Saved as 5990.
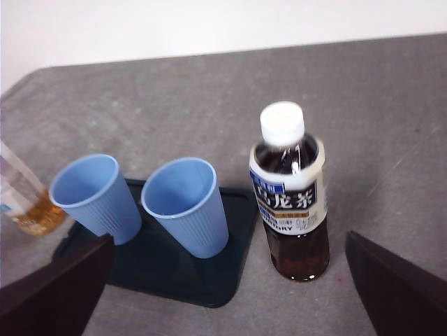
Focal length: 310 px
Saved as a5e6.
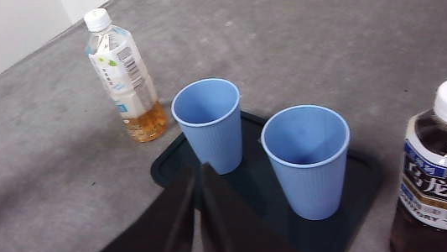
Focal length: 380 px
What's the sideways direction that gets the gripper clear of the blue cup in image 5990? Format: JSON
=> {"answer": "right"}
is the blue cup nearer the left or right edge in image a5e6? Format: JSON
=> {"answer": "right"}
